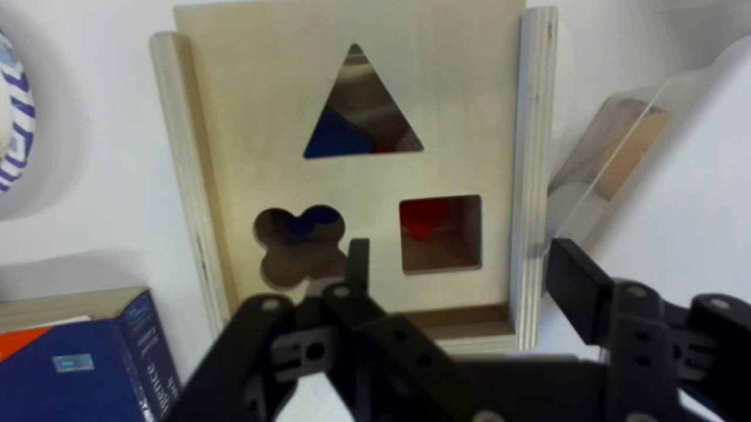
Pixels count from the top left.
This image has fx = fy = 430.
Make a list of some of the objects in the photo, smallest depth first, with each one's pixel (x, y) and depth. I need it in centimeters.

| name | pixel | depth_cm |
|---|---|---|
| wooden shape sorter box | [299, 130] | 16.8 |
| blue white patterned bowl | [13, 162] | 25.9 |
| clear plastic container | [628, 124] | 26.8 |
| blue book | [98, 356] | 29.4 |

